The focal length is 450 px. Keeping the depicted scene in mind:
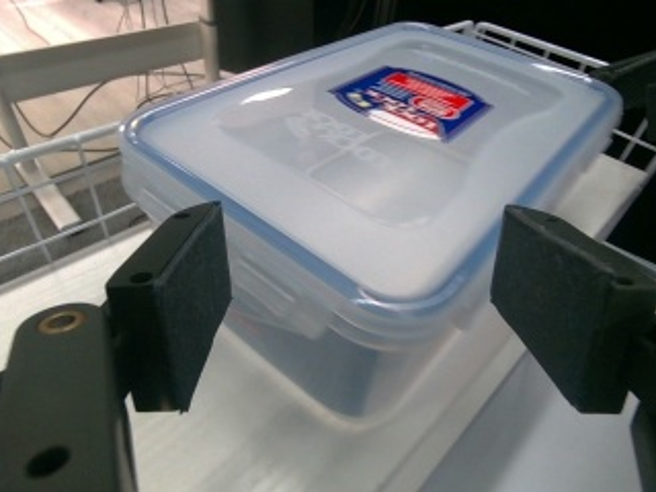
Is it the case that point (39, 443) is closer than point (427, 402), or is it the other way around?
point (39, 443)

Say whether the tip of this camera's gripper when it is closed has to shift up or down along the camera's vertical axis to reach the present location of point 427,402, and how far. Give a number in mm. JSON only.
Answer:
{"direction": "down", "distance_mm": 51}

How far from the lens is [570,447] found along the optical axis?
0.360 metres

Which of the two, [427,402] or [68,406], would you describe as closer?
[68,406]

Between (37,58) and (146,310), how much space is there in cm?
160.0

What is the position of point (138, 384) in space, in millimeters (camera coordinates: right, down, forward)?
(-33, 24, 76)

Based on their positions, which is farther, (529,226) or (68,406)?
(529,226)

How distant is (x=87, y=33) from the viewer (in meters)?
2.224

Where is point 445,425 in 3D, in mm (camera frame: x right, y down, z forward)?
(93, 142, 350)

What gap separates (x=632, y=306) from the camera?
69 mm

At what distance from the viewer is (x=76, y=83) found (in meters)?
1.420

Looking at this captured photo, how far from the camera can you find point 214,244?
9.4 cm

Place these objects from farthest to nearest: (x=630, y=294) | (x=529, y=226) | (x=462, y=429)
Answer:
(x=462, y=429), (x=529, y=226), (x=630, y=294)

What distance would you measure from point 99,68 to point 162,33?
0.237m

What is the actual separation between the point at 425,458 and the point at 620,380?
0.957 ft

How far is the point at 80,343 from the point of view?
0.208ft

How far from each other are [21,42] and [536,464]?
8.616ft

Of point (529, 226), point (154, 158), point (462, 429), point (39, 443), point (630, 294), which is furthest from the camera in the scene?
point (462, 429)

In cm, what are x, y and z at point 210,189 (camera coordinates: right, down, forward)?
(-3.9, -1.9, 14.7)

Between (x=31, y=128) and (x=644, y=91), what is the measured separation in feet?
6.486

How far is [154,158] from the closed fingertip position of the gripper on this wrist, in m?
0.097

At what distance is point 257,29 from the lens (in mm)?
1361

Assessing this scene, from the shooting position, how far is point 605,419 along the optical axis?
382 mm

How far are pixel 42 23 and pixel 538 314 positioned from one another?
2.875 meters

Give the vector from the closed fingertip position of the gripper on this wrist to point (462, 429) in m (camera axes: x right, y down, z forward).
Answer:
(0.095, 0.138, 0.236)

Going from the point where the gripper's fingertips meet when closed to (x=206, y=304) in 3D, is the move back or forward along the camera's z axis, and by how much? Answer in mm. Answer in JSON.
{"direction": "back", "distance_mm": 24}

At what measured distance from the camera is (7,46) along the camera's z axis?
202.3 cm
